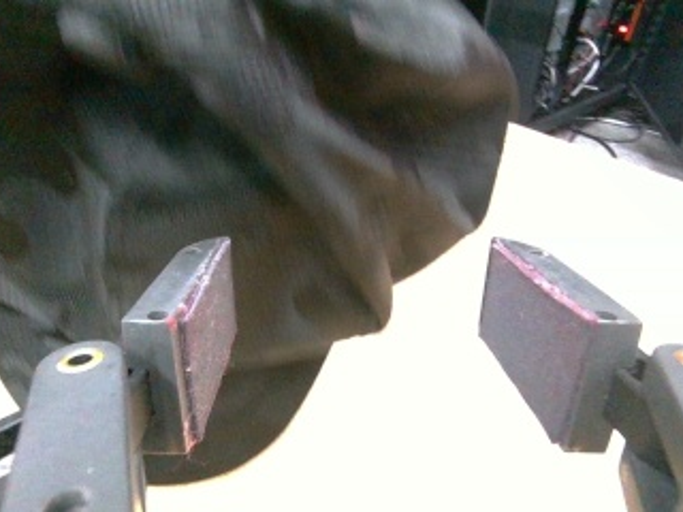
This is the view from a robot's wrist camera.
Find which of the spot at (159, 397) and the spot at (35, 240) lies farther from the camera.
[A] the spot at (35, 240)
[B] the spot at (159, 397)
[A]
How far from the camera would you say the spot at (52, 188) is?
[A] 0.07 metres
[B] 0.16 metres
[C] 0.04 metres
[B]
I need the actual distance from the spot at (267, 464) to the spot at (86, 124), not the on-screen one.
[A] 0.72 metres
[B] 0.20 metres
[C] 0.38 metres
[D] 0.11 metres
[B]
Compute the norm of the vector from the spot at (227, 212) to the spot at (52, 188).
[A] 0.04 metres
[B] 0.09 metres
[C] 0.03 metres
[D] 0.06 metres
[D]
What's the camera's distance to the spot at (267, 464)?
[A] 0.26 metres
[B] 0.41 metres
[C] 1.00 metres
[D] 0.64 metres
[A]
